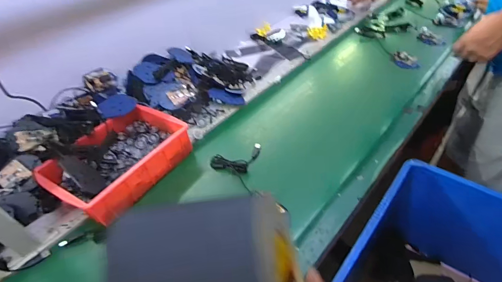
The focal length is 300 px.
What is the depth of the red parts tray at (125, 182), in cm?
71.8
